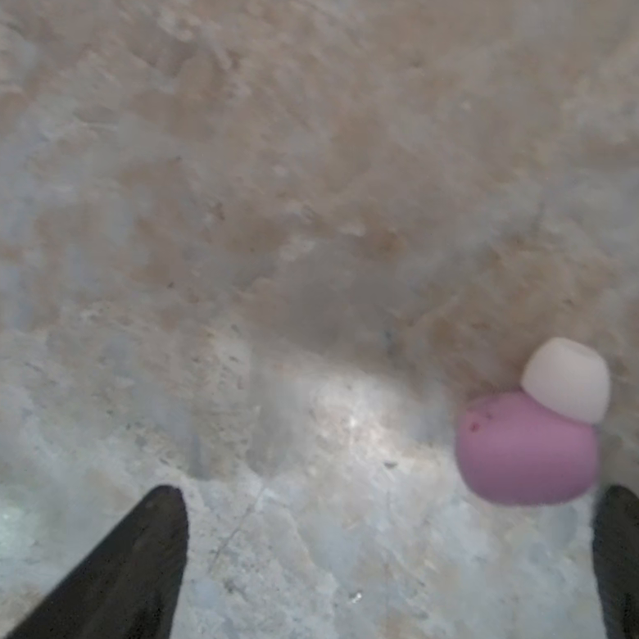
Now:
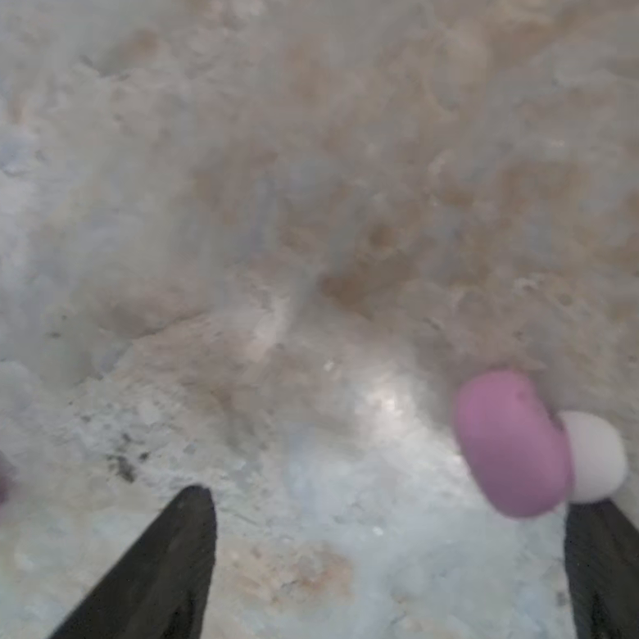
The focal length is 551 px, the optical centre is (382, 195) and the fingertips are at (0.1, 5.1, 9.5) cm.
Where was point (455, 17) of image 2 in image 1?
out of view
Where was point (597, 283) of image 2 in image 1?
[143, 300]
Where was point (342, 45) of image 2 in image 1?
out of view
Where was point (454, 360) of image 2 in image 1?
[62, 394]
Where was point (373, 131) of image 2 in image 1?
out of view
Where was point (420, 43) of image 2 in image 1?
out of view
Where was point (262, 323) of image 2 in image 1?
out of view
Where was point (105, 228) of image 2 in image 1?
out of view
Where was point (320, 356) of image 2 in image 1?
out of view
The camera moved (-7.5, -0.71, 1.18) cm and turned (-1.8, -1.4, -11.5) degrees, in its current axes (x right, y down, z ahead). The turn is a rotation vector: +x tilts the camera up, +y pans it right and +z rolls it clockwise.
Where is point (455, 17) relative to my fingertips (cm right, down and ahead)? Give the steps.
Same point in image 1: out of view, so can't triangulate
Depth by eye ≈ 8.0 cm
Right of the camera ≈ 1.1 cm
Down from the camera ≈ -2.4 cm
Offset = (right, down, depth) - fingertips = (1.1, -2.4, 8.0) - (0.1, 5.1, 9.5) = (1.0, -7.5, -1.5) cm
Would closing now pinch that exact spot? no
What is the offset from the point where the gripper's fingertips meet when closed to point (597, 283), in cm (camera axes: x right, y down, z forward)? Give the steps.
Same point in image 1: (143, 300)
Lens distortion: small
Without the rotation = (143, 300) rotated by (1.8, 1.4, 11.5) degrees = (146, 234)
Parallax in x = 146 - 597 = -451 px
Pixels from centre = 146 - 382 = -236 px
Depth = (focal length · move right - pixels from centre · move ahead) / parallax = (551 · (-7.5) - (-236) · 1.18) / (-451) = (-4132.5 - (-278.48)) / (-451) = -3854.02 / (-451) = 8.5 cm
Right of the camera = (x - centre x) · depth / focal length = (597 - 382) · 8.5 / 551 = 3.3 cm
Down from the camera = (y - centre y) · depth / focal length = (283 - 195) · 8.5 / 551 = 1.4 cm
Offset = (right, down, depth) - fingertips = (3.3, 1.4, 8.5) - (0.1, 5.1, 9.5) = (3.2, -3.7, -1.0) cm
Would closing now pinch that exact spot? no
